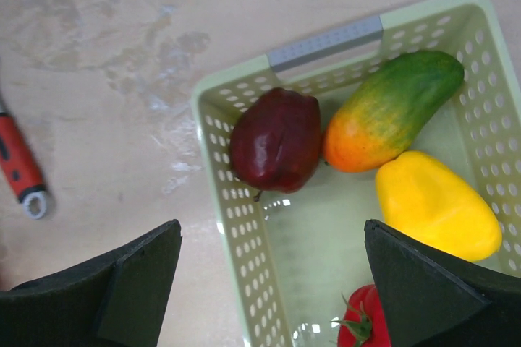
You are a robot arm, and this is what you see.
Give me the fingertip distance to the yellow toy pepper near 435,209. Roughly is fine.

5 inches

